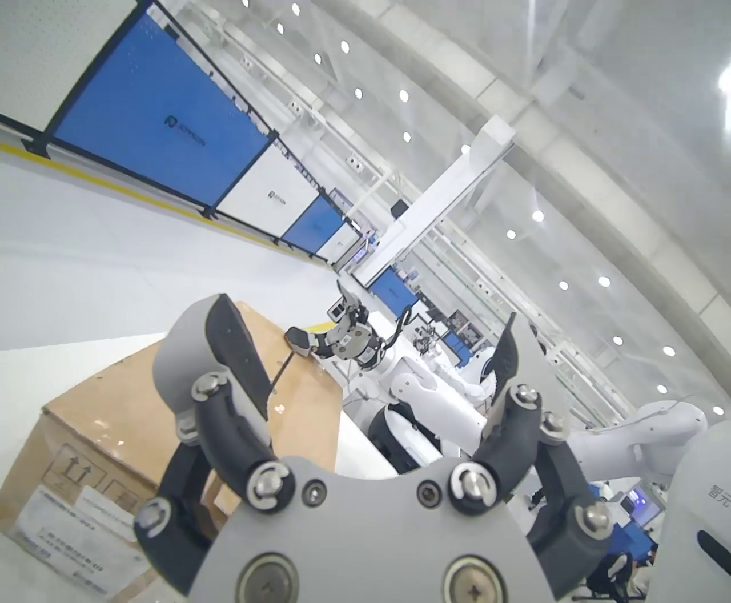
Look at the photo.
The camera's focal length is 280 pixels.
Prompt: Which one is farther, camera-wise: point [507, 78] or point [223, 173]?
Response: Point [507, 78]

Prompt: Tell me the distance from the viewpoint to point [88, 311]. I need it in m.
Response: 1.07m

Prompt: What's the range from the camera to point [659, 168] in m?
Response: 3.75m

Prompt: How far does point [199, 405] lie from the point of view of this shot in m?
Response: 0.07m

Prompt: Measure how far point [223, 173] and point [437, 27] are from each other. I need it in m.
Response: 4.91m

